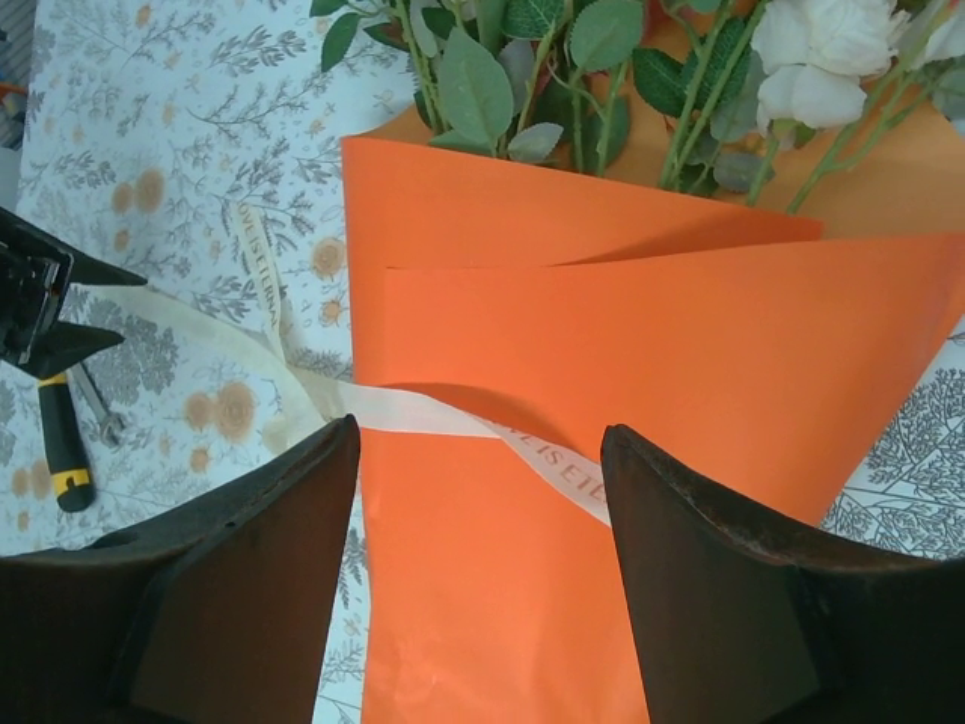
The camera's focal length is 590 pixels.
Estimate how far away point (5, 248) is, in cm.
40.4
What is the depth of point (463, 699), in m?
0.314
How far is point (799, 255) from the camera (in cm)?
23.0
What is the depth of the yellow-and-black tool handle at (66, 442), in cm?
51.2
